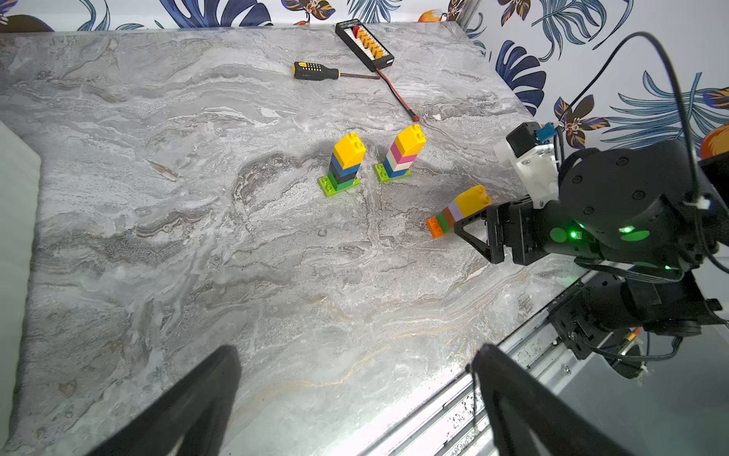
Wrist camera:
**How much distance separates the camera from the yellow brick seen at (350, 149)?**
roughly 35.1 centimetres

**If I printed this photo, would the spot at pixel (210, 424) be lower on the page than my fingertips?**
yes

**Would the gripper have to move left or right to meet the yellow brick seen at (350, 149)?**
left

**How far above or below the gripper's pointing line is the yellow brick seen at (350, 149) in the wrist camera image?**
up 0.6 centimetres

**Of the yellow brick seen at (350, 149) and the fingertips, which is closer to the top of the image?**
the yellow brick seen at (350, 149)

